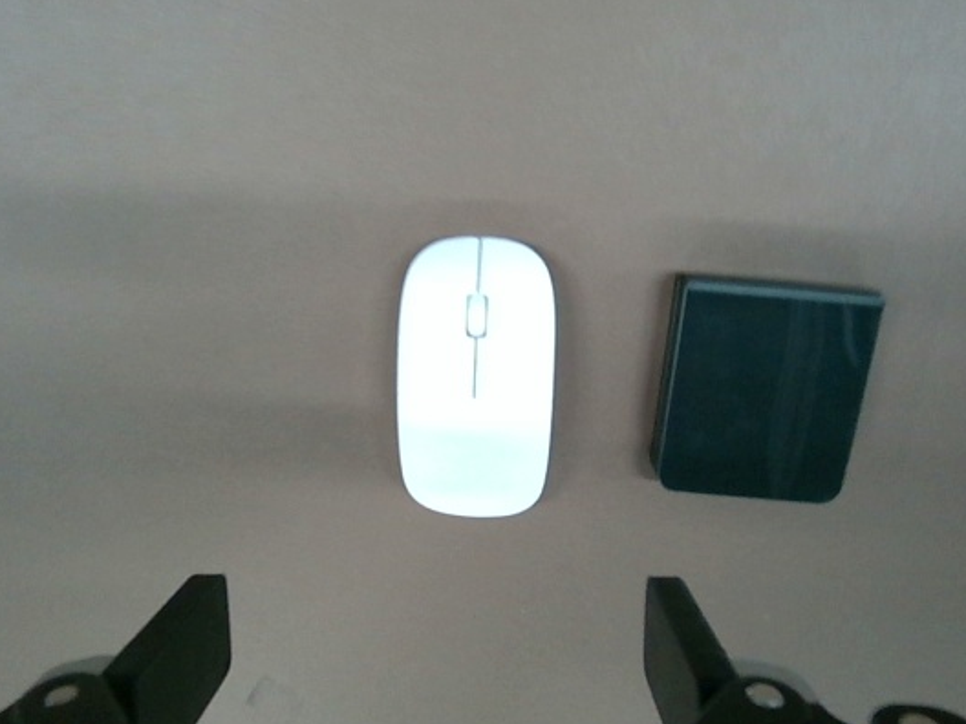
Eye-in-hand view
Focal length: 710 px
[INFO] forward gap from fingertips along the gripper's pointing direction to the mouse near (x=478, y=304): 9.3 centimeters.
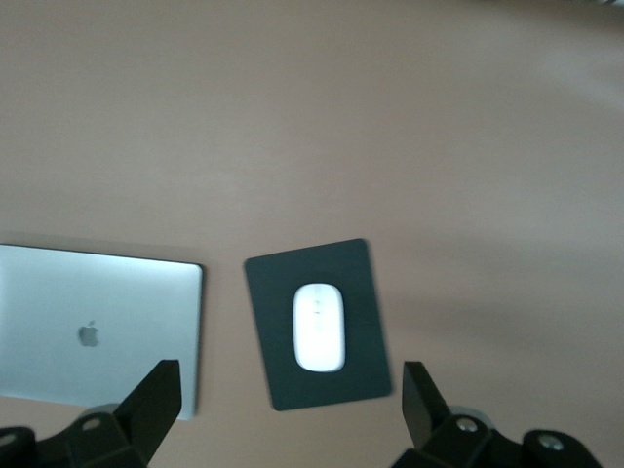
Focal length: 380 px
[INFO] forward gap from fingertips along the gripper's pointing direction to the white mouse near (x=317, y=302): 29.1 centimeters.
